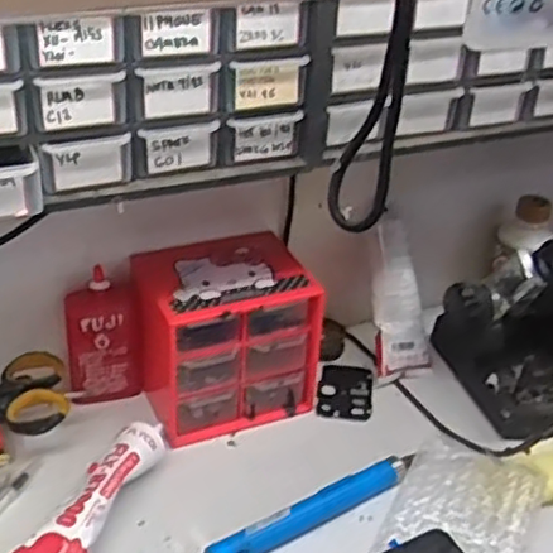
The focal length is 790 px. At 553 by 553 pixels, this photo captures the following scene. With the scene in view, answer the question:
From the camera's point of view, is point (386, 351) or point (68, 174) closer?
point (68, 174)

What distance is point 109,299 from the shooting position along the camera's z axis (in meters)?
0.61

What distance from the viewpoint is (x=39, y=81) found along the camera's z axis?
411mm

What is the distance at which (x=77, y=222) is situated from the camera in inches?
22.87

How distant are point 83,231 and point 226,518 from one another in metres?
0.23

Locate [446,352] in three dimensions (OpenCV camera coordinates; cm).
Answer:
(14.9, 6.7, 70.3)

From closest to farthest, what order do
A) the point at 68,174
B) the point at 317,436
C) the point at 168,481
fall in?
the point at 68,174 → the point at 168,481 → the point at 317,436

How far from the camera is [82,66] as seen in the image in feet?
1.36

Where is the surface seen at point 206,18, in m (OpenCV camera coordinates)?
(-0.039, -0.143, 0.431)

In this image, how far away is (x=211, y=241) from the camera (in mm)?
644

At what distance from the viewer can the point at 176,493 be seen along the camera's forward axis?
1.871 ft

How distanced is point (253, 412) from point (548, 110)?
322mm

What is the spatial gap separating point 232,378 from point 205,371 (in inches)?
0.90

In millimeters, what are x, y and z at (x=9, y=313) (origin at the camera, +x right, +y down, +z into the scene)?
(-204, 28, 597)

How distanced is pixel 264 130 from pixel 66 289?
8.63 inches

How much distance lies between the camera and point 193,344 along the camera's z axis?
593 millimetres

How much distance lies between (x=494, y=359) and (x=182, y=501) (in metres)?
0.29

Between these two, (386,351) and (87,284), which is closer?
(87,284)

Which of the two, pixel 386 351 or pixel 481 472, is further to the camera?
pixel 386 351

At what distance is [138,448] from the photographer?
1.835ft

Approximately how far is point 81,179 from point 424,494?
32.8 cm

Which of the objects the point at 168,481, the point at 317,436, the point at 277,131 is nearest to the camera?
the point at 277,131

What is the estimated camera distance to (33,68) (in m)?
0.41
